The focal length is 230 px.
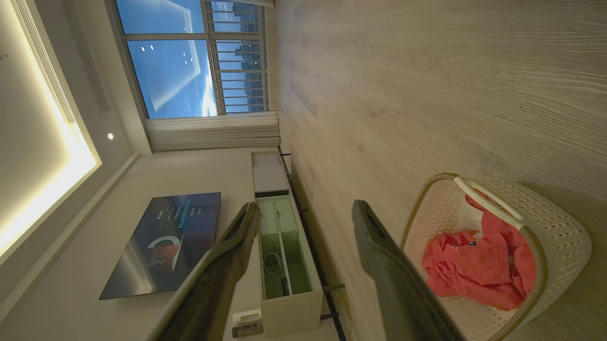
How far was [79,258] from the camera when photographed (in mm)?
2027

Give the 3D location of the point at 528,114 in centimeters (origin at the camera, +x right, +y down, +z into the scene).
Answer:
(38.4, -9.7, 39.0)

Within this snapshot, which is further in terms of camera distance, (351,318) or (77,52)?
(77,52)

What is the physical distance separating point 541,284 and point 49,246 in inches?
137.75

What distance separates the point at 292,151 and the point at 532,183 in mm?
2611

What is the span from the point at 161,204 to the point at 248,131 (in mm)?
1911

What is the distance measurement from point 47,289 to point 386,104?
273.2cm

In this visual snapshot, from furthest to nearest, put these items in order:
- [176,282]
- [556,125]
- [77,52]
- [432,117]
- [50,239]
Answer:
[77,52], [50,239], [176,282], [432,117], [556,125]

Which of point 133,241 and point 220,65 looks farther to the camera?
point 220,65

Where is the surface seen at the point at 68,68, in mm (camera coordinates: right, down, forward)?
(-3121, -1366, 2996)

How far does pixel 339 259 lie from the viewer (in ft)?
4.96

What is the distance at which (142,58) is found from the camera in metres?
3.88

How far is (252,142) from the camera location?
4102 mm

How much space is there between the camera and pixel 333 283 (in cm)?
172.2

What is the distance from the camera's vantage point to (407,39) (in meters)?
0.67

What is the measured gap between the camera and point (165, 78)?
158.21 inches

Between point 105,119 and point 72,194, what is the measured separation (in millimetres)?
1392

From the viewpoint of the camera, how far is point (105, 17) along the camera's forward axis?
3.25 metres

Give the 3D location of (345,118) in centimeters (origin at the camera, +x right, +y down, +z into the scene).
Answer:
(21.6, -26.7, 119.2)

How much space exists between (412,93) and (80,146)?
4063mm

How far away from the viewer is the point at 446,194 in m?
0.46

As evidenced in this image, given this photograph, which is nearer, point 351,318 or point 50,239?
point 351,318

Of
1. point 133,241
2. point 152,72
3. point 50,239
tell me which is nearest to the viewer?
point 133,241
